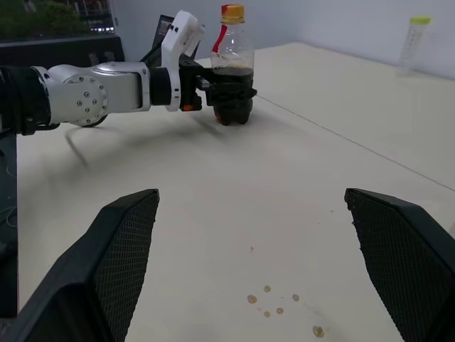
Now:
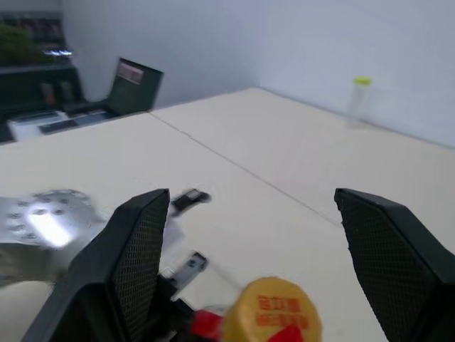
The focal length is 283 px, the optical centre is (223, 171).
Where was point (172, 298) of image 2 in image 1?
moved
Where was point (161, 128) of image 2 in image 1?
hidden
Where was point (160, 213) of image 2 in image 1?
on the gripper
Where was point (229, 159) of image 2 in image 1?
[268, 102]
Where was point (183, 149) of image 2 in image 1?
hidden
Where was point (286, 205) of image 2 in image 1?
[328, 140]
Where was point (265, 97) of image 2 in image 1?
[307, 51]
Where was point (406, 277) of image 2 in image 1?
on the gripper
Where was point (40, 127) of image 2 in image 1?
hidden
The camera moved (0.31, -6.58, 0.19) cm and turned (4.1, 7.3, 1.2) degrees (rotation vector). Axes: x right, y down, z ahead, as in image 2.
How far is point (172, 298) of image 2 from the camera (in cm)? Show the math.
In image 1: it moved, so can't triangulate
Depth by eye ≈ 17.4 cm
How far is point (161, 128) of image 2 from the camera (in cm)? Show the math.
In image 1: hidden, so can't triangulate
Depth by eye ≈ 62.3 cm
